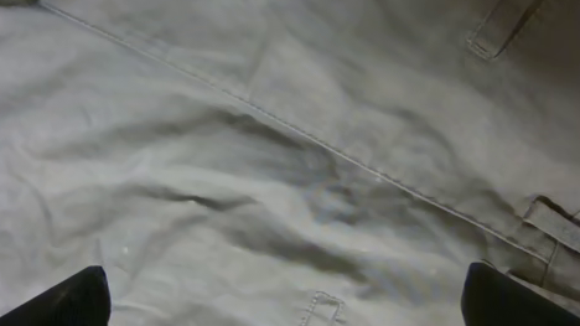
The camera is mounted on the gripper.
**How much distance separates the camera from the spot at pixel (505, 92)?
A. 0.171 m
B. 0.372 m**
A

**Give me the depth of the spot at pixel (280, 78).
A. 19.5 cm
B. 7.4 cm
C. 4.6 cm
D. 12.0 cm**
A

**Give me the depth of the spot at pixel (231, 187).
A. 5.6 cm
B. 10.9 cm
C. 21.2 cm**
C

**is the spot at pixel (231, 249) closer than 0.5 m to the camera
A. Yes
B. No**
A

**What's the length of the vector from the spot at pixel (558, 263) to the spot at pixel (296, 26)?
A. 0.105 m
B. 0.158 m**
B

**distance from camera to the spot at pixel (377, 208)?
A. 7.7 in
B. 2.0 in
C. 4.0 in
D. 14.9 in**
A

